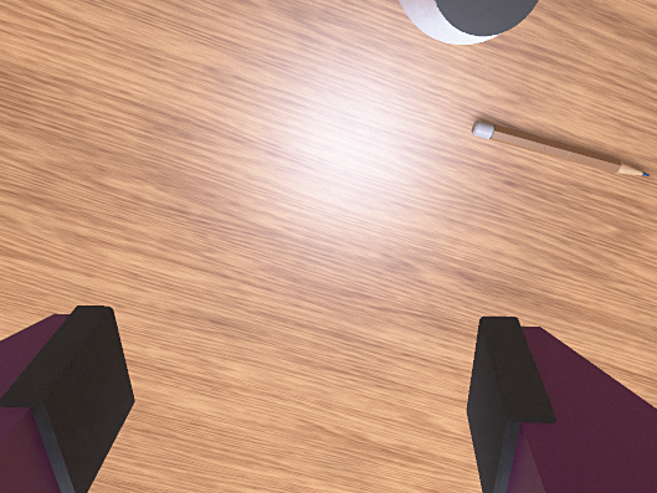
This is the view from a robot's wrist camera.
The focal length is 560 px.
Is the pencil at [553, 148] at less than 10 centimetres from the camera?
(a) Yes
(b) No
b
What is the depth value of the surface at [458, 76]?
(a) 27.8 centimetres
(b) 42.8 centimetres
a
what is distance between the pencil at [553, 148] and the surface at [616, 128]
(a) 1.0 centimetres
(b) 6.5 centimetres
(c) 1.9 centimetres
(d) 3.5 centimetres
d
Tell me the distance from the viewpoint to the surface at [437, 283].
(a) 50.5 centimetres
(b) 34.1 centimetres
b
